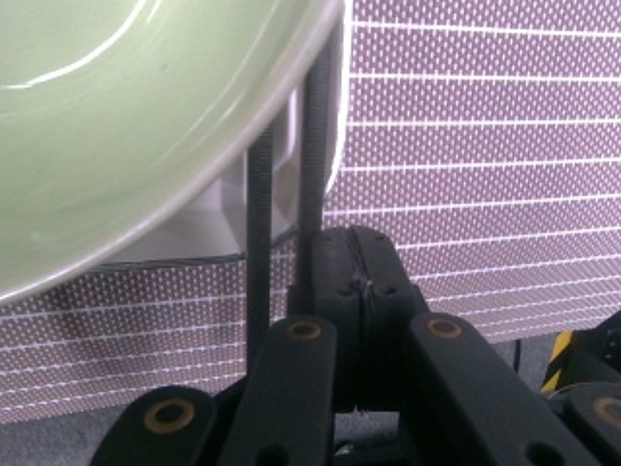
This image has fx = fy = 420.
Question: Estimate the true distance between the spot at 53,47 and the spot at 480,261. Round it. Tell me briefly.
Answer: approx 14 cm

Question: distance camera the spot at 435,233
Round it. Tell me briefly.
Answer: Roughly 14 cm from the viewpoint.

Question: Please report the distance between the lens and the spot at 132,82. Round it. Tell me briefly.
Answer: Estimated at 8 cm.

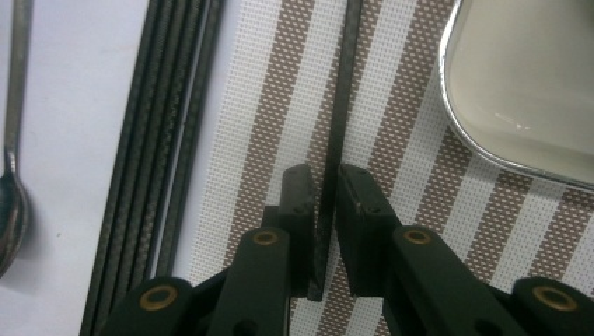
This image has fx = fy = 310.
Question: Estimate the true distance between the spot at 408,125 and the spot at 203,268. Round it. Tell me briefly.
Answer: approx 10 cm

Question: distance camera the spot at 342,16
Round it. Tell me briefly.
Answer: Roughly 11 cm from the viewpoint.

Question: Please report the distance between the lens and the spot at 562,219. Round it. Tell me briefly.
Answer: Estimated at 11 cm.

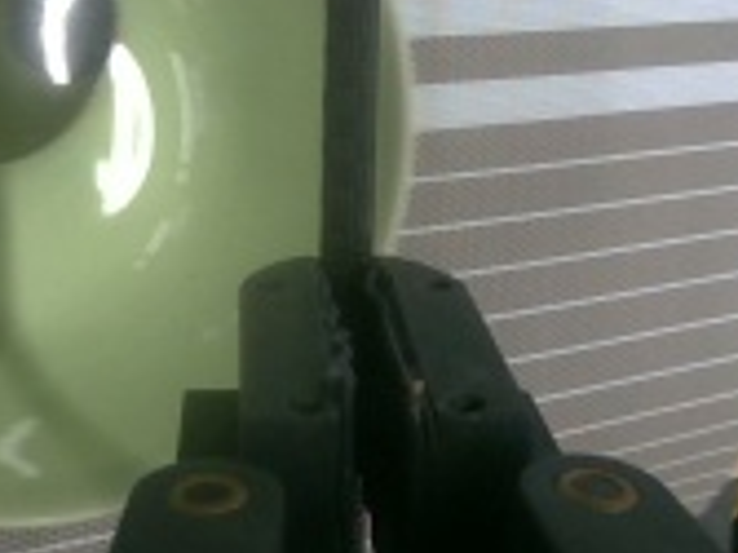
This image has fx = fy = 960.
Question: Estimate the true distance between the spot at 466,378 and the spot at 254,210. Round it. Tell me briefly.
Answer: approx 11 cm

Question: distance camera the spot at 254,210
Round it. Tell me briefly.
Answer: Roughly 19 cm from the viewpoint.

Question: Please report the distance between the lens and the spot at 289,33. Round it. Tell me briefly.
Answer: Estimated at 18 cm.

